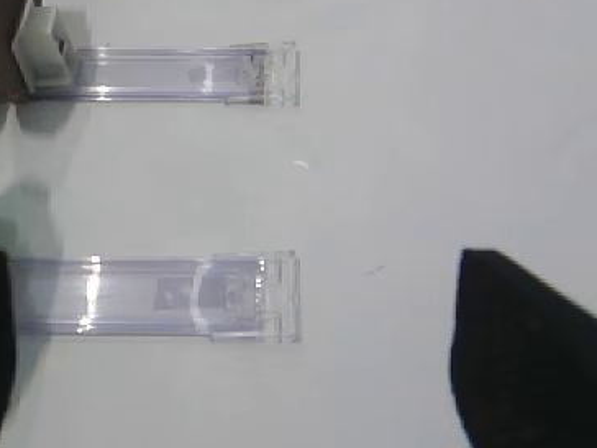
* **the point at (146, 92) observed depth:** 40.8 cm
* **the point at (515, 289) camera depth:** 10.6 cm
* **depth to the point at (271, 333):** 34.3 cm
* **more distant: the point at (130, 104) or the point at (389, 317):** The point at (130, 104)
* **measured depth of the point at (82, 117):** 40.0 cm
